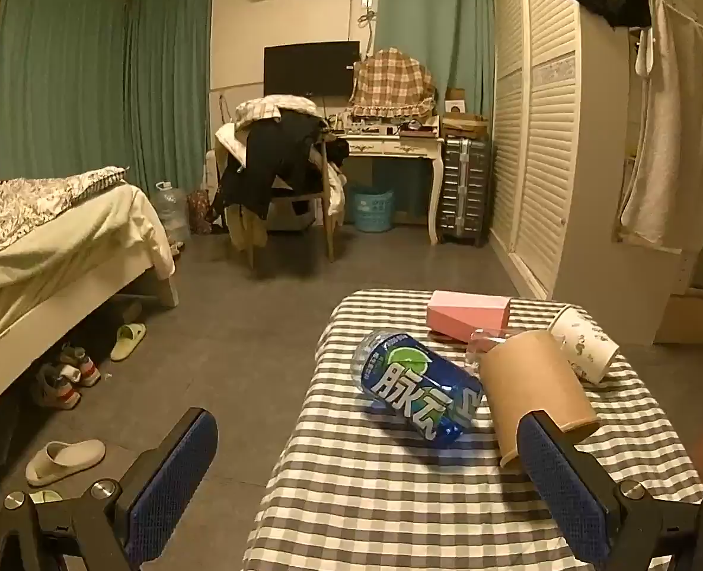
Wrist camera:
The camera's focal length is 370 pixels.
Is the brown paper cup @ (537, 391) or is the blue drink bottle @ (418, 386) the farther one from the camera? Format: JSON
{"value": "blue drink bottle"}

Distance to the spot at pixel (531, 153) exceeds distance to the spot at pixel (321, 491) by how much? Give it in centimetres. No need to be exact. Format: JSON
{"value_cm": 138}

The white patterned paper cup @ (585, 345) vs the pink box @ (469, 311): is the first one nearer the camera? Format: JSON
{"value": true}

Depth comparison between the spot at pixel (72, 218) and the checked tablecloth @ (410, 524): which is farther? Format: JSON
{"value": "spot at pixel (72, 218)"}

Which is the more distant of the spot at pixel (342, 285) and the spot at pixel (347, 7)? Format: JSON
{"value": "spot at pixel (347, 7)"}

Report the depth value at the spot at pixel (335, 435). Give it in centimetres. No need to be exact. Format: JSON
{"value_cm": 30}

Estimate the distance from the camera to the spot at pixel (146, 124). Give it in centimetres. No need to be exact. Format: JSON
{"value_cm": 287}

Straight-line distance, the spot at pixel (347, 7) to the blue drink bottle @ (418, 386)? Give it in centimetres. No need to be exact. Format: JSON
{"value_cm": 292}

